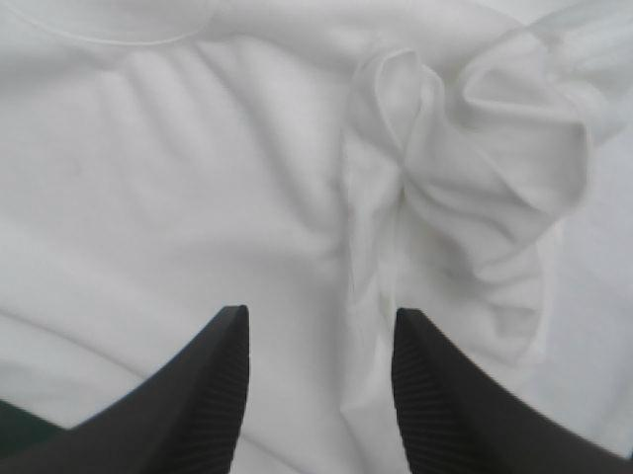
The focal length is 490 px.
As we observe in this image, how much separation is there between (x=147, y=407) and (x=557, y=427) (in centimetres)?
6.1

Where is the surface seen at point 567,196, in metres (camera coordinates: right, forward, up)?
(0.082, 0.161, 0.006)

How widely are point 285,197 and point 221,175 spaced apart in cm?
2.9

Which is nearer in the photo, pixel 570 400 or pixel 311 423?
pixel 570 400

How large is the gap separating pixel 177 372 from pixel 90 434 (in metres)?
0.02

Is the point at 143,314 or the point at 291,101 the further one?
the point at 143,314

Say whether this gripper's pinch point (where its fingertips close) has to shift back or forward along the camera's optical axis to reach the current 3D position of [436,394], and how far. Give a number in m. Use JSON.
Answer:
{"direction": "back", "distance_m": 0.037}

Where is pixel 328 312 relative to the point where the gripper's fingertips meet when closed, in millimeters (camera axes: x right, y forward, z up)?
(4, 82, -9)

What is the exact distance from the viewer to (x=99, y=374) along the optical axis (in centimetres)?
24.8

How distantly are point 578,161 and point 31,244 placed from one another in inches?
9.39

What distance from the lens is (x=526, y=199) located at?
16.3cm

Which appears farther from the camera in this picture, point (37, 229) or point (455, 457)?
point (37, 229)

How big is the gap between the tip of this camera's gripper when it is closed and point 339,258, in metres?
0.08

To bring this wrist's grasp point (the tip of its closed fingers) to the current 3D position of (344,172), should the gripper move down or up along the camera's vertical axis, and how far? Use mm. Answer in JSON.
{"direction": "up", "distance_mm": 48}

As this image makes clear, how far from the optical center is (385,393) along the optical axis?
7.97 inches

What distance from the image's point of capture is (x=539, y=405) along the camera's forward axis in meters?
0.18

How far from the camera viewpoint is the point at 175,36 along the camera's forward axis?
7.59 inches

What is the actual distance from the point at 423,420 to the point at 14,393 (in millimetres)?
258

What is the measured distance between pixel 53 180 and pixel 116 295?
0.199ft

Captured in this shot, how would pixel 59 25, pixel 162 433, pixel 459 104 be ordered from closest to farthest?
pixel 162 433
pixel 459 104
pixel 59 25

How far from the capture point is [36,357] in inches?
10.07

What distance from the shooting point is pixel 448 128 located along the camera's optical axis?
16.9 centimetres

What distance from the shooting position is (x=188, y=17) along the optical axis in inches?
7.45

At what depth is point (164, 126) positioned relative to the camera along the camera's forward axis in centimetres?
20.5

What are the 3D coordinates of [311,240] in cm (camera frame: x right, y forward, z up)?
(-0.2, 19.9, -1.1)

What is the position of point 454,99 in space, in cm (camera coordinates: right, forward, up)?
(4.8, 16.8, 3.9)

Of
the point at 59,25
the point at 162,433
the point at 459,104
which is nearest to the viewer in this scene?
the point at 162,433
